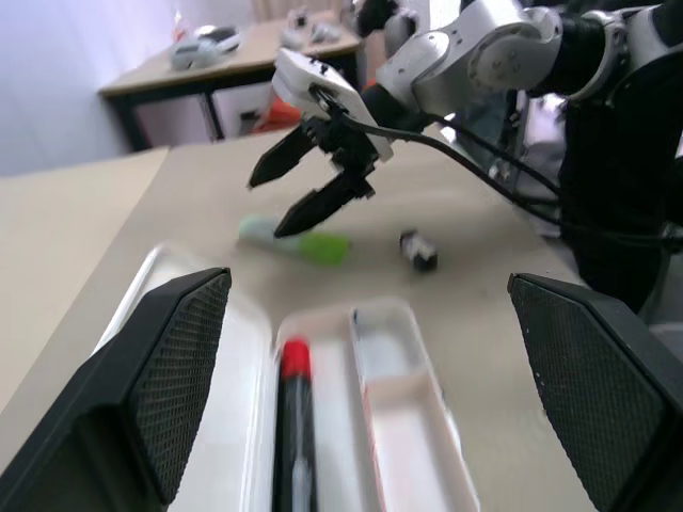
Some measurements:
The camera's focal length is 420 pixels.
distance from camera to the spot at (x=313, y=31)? About 1.154 metres.
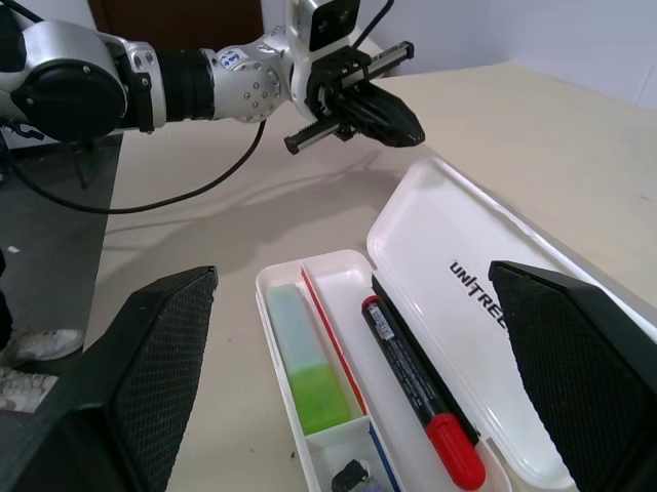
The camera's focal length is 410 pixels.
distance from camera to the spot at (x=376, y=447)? About 0.216 metres.
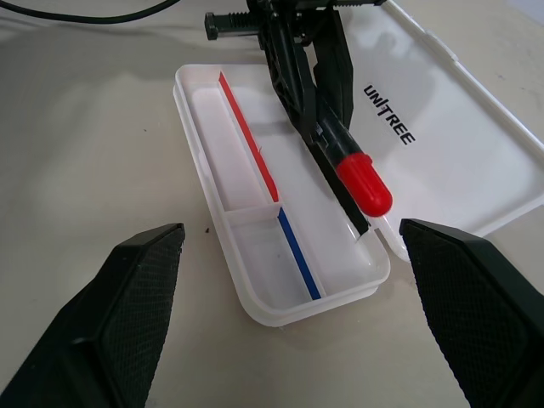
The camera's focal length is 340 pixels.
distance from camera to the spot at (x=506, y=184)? About 0.186 metres.
